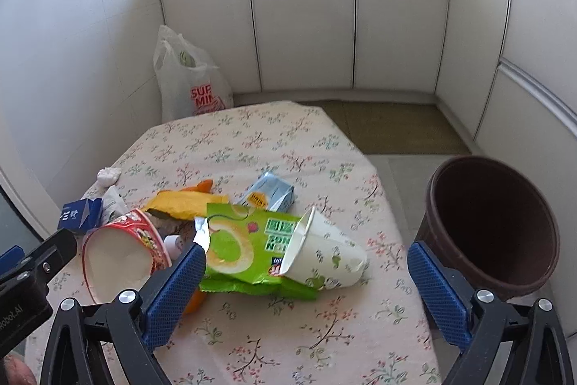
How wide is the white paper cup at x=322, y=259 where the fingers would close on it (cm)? 8.9 cm
